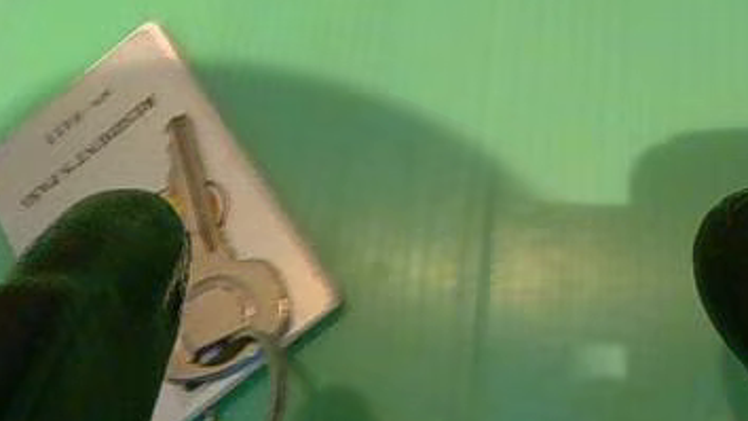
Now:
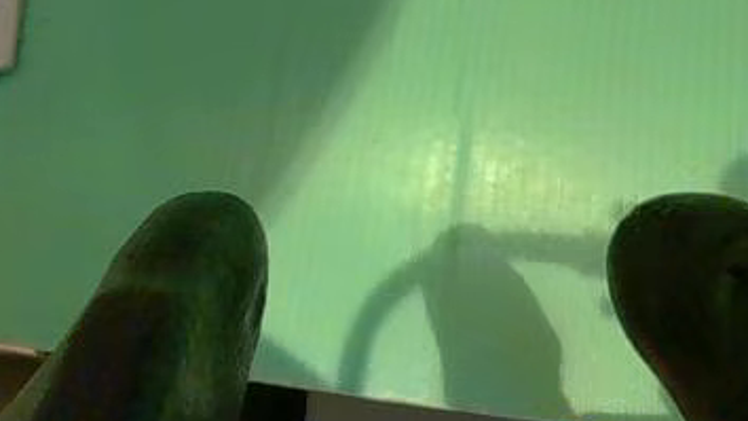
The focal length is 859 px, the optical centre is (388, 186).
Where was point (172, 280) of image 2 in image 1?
on the gripper
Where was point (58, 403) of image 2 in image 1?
on the gripper
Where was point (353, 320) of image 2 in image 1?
out of view
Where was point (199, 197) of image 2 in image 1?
on the gripper
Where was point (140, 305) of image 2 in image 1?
on the gripper
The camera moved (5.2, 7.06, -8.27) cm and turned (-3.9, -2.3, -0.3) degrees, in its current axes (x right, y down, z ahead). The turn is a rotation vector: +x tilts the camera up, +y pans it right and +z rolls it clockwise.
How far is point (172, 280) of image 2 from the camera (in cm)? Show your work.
Match in image 1: it moves with the camera, so can't triangulate
Depth by eye ≈ 7.8 cm
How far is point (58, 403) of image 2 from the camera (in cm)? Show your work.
Match in image 1: it moves with the camera, so can't triangulate
Depth by eye ≈ 6.3 cm
